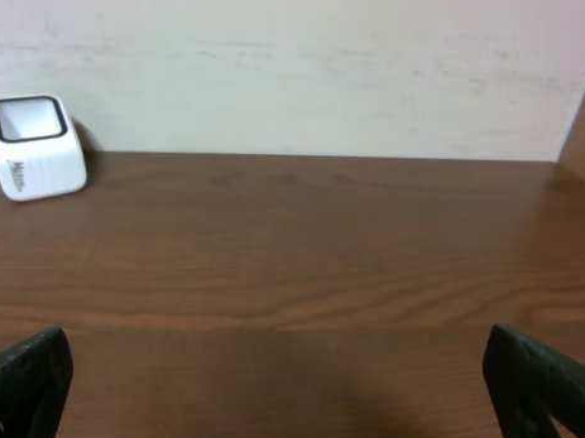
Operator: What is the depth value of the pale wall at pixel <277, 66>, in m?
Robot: About 0.554 m
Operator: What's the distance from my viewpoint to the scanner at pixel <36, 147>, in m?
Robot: About 0.429 m
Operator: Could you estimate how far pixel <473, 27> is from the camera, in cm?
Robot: About 56.4 cm
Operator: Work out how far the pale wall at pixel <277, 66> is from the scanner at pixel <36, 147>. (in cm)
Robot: About 31.4 cm
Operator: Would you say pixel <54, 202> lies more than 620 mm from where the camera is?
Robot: No
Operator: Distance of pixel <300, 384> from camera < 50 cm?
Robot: Yes
